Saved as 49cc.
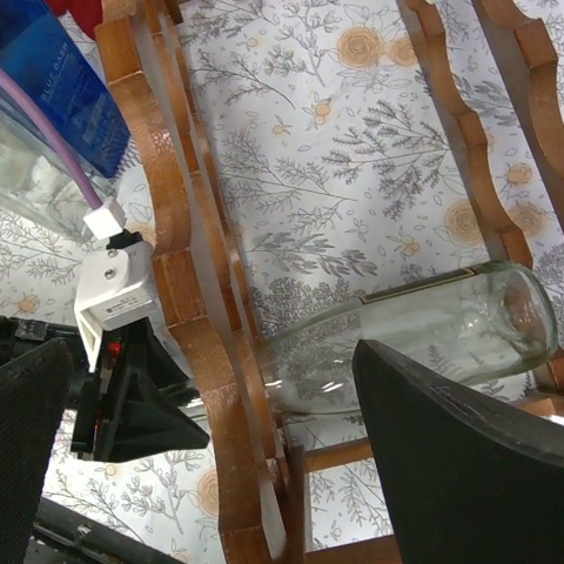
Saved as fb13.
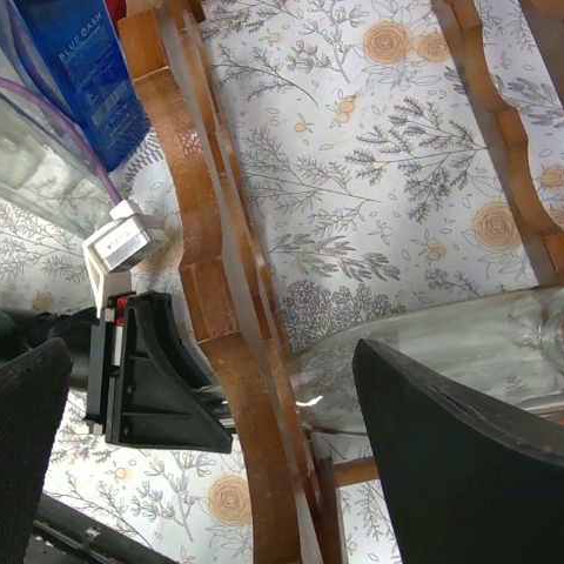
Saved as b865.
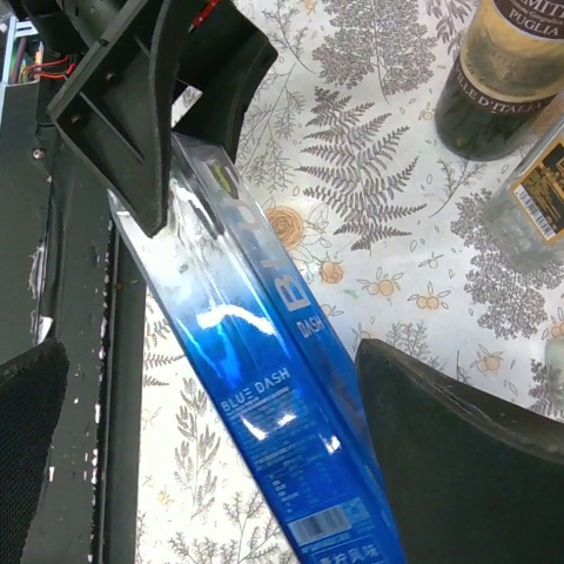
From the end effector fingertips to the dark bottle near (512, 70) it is 0.287 m.
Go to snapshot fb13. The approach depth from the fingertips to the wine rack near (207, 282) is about 0.026 m.
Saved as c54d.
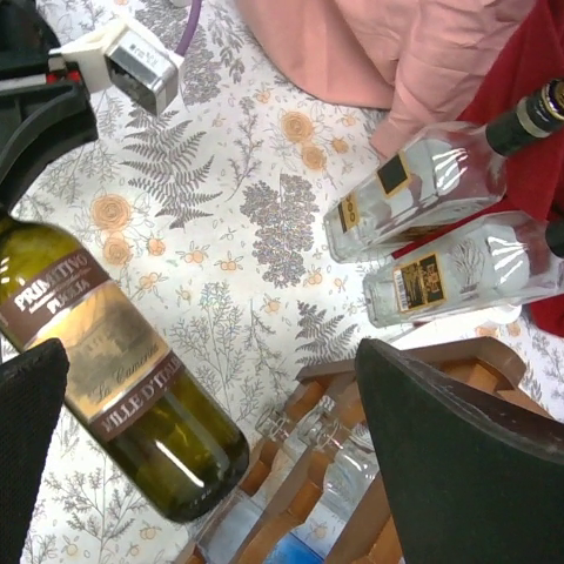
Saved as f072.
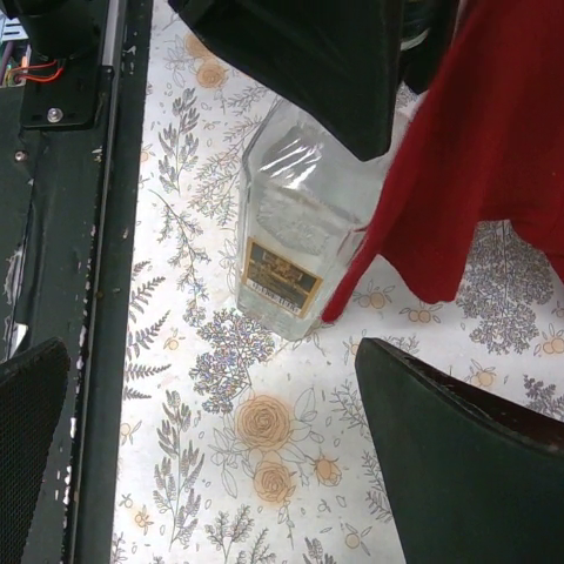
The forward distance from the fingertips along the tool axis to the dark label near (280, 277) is 0.106 m.
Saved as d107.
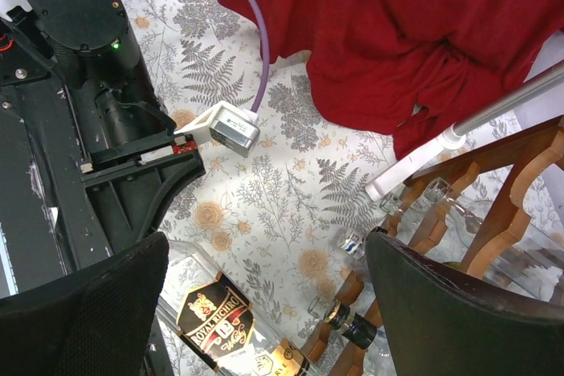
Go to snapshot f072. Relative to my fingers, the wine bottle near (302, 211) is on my right.
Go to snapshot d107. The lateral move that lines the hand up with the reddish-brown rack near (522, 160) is 0.249 m right.
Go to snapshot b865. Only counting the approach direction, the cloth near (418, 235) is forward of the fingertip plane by 0.213 m.
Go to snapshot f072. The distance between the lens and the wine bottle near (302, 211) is 0.233 m.
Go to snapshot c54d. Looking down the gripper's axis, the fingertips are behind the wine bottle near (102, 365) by 0.070 m.
